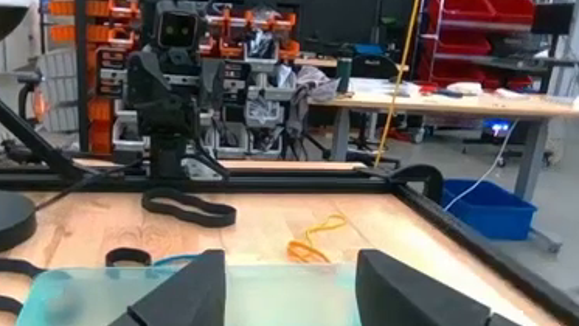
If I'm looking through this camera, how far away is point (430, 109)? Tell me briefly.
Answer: Point (430, 109) appears at a camera distance of 2451 mm.
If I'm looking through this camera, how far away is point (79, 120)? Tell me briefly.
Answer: Point (79, 120) appears at a camera distance of 2601 mm.
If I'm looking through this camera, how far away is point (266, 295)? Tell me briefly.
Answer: Point (266, 295) appears at a camera distance of 412 mm.
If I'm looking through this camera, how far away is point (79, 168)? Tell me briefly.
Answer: Point (79, 168) appears at a camera distance of 707 mm.
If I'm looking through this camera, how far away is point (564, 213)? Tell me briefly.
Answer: Point (564, 213) appears at a camera distance of 3330 mm.
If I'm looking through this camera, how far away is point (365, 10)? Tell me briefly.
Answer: Point (365, 10) appears at a camera distance of 4449 mm.
